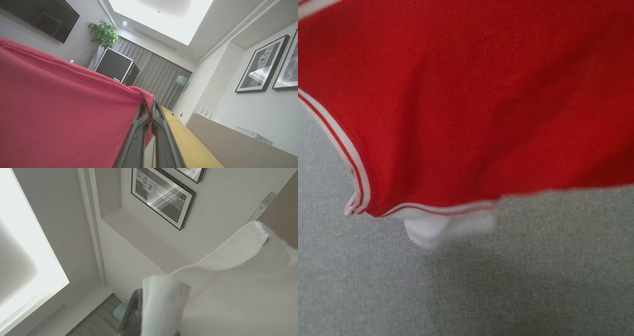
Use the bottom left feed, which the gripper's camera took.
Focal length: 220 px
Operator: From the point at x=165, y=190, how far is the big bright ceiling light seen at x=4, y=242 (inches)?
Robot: ~61.3 inches
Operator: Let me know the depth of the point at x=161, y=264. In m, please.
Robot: Somewhere near 2.076 meters.
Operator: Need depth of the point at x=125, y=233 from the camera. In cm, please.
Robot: Estimated at 224.3 centimeters.
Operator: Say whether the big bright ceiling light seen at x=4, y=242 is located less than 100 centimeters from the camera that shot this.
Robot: No
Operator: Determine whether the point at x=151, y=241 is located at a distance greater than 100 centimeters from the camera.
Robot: Yes
